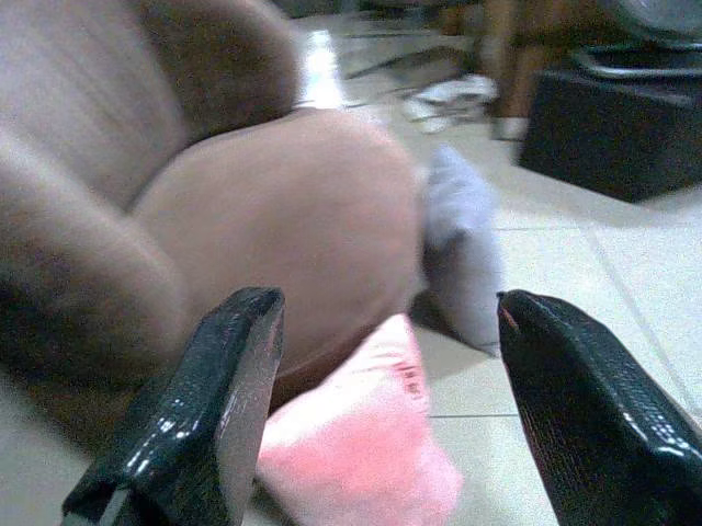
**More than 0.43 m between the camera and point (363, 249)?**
Yes.

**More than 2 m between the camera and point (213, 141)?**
No.

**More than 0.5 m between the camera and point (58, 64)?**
Yes.

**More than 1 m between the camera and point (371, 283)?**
No.

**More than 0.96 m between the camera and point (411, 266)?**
No.

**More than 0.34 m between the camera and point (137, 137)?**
Yes.

